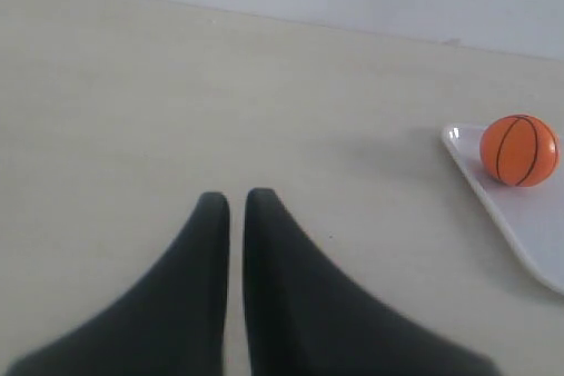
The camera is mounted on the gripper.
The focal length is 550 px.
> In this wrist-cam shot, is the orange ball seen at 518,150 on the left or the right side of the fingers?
Right
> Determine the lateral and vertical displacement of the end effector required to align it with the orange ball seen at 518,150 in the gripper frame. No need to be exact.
Right by 23 centimetres and down by 12 centimetres
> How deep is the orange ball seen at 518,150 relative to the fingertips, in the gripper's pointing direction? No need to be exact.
31 centimetres
